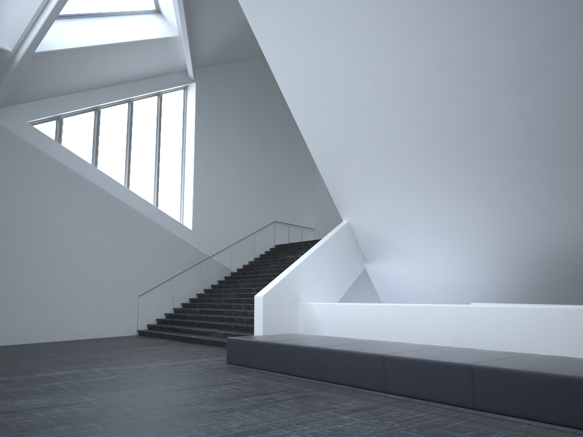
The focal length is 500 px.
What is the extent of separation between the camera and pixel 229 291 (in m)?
17.8

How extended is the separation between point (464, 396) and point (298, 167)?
20739 millimetres

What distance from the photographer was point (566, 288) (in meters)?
12.1

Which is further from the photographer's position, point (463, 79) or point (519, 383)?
point (463, 79)

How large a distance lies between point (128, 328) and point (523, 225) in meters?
12.0

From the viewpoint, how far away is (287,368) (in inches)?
287

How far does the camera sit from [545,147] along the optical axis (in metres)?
9.36

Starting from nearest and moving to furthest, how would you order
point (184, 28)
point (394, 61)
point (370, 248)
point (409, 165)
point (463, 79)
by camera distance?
point (463, 79)
point (394, 61)
point (409, 165)
point (184, 28)
point (370, 248)

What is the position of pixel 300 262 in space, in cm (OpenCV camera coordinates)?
(25, 117, 1339)

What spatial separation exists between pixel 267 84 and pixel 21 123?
40.3 ft

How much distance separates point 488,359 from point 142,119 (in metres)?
15.7

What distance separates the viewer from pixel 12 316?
43.8 ft

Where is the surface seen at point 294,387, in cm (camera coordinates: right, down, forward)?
(4, 236, 705)

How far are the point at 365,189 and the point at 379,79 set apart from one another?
4.31 m

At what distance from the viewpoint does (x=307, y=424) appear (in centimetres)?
500

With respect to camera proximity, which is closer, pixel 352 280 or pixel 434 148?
pixel 434 148

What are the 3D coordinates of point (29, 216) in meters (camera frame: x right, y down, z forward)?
(-7.24, -0.06, 13.95)

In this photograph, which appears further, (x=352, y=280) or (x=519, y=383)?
(x=352, y=280)

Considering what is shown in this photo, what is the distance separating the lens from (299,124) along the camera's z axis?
1424 centimetres

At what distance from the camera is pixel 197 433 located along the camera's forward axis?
470 centimetres

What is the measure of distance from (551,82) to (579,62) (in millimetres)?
592

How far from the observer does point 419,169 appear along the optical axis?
483 inches

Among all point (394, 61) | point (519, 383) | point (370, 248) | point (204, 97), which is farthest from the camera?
point (204, 97)
